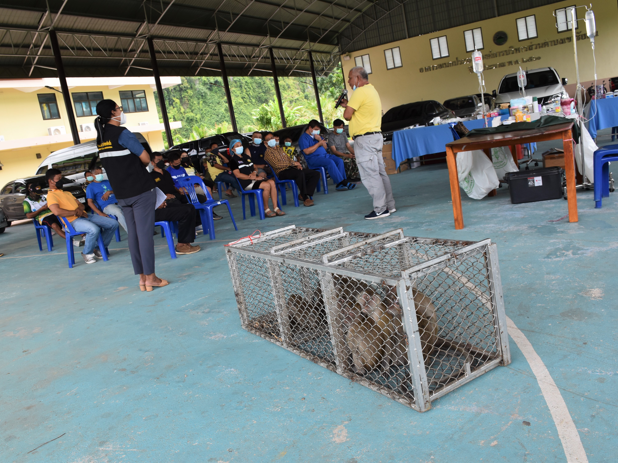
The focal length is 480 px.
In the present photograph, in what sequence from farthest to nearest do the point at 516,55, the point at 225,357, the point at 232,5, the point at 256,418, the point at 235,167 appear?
the point at 516,55
the point at 232,5
the point at 235,167
the point at 225,357
the point at 256,418

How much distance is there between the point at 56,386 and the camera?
103 inches

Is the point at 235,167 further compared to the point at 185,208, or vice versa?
the point at 235,167

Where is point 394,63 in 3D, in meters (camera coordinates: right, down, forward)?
(3.96, -7.77, 22.29)

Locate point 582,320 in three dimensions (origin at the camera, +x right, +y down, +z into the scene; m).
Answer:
(1.33, 0.44, 2.38)

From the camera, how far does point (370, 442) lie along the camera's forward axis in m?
1.75

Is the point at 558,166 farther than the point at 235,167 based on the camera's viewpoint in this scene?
No

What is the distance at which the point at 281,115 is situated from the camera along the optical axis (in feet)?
71.5

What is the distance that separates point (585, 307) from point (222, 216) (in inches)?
237

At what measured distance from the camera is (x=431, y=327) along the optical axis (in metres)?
2.22

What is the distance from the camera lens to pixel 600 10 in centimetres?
1852

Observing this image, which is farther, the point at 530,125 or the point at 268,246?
the point at 530,125

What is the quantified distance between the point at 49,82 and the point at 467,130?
16.2m

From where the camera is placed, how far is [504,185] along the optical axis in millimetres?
6181

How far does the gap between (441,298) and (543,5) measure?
67.6 feet

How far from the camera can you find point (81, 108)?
2181 cm

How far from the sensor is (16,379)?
9.11 feet

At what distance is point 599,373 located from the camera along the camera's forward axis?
1.94 meters

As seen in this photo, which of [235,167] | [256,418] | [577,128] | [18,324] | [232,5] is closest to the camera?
[256,418]

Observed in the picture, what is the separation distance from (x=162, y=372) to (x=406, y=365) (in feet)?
4.33

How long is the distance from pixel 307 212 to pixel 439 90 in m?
16.9

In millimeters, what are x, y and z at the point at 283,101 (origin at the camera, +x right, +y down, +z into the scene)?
(-2184, -11136, 40858)

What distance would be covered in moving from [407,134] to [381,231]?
139 inches
